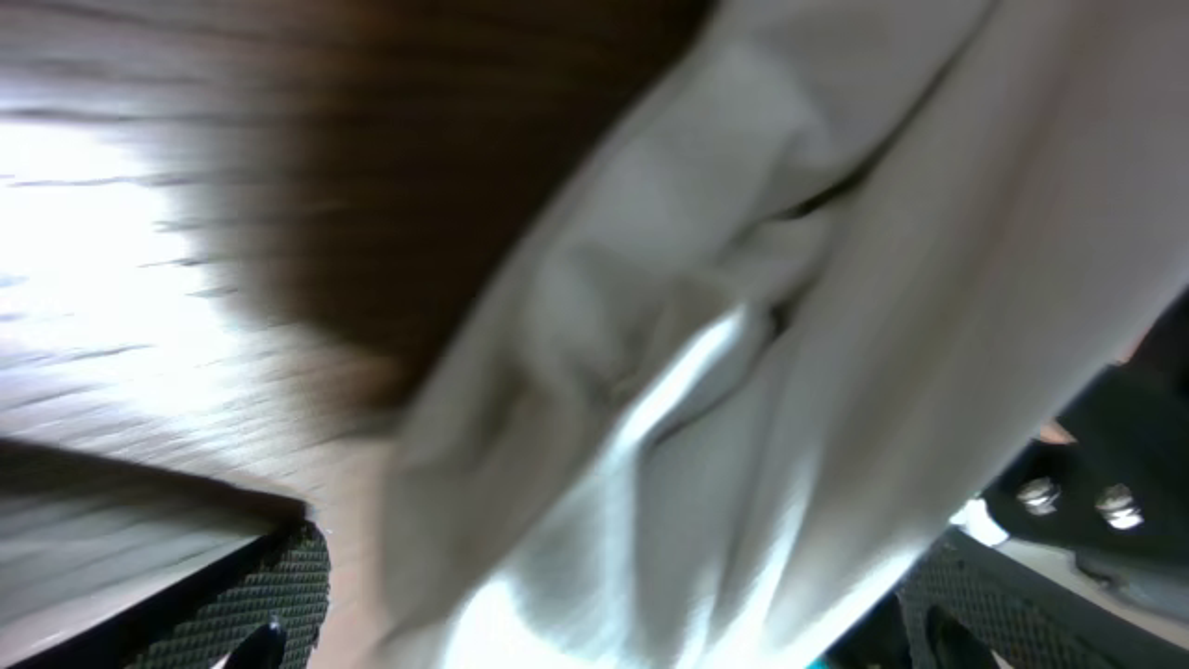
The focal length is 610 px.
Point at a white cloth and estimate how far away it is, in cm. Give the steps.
Location: (736, 389)
Edges: (461, 333), (1139, 333)
Apparent size = 1139 − 461 = 678 px
True size ≈ 7.1 cm
Distance = focal length × true size / apparent size = 610 × 7.1 / 678 = 6.4 cm
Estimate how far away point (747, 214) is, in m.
0.069
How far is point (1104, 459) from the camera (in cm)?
11.6
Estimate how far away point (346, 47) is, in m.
0.048
